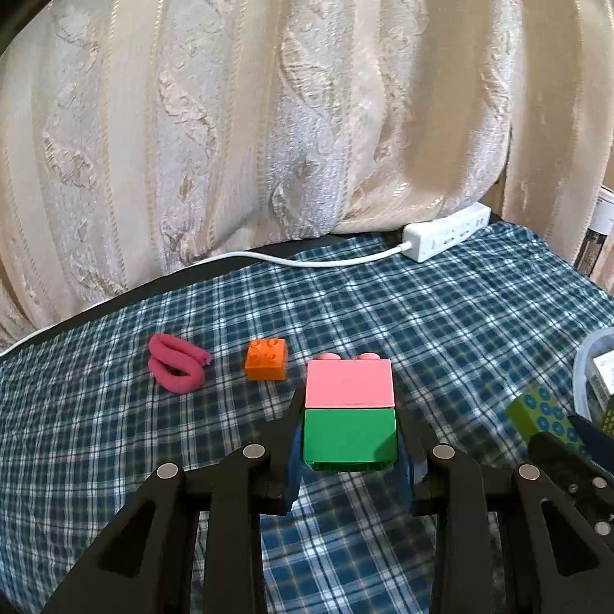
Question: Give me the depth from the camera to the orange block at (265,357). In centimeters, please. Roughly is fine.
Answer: 23 cm or so.

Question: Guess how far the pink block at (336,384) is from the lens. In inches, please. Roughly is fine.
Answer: Looks like 4 in.

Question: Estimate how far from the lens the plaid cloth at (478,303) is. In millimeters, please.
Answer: Depth: 296 mm.

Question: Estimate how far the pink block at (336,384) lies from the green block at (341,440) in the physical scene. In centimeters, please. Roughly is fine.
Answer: About 2 cm, straight-line.

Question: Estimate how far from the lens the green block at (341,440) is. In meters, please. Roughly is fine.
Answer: That's 0.09 m.

